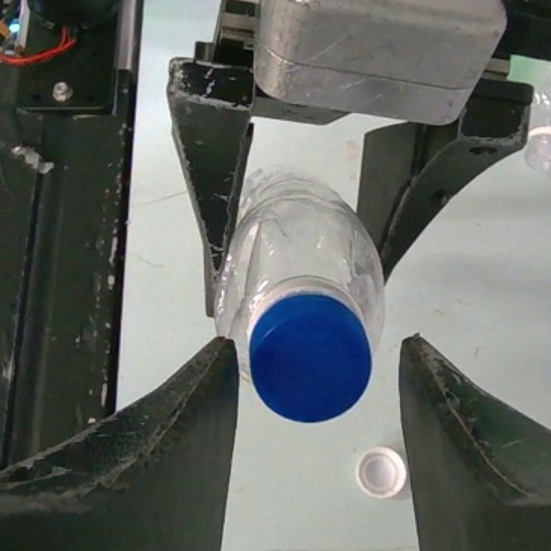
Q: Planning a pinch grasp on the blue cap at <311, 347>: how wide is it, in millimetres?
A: 28 mm
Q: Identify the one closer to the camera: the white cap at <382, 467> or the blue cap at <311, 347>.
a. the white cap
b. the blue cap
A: b.
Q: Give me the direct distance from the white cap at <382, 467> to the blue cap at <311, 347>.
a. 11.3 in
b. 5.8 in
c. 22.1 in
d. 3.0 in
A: a.
